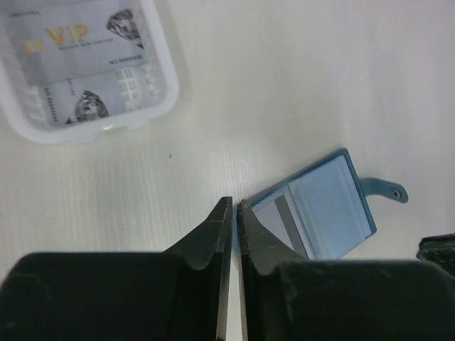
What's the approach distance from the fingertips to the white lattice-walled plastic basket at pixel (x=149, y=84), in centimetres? 11.6 cm
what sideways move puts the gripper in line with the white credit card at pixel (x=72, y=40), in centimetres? 11.9 cm left
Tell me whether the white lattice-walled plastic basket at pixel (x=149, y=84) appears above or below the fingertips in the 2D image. above
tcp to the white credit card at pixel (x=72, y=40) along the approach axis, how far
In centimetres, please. 12.1 cm
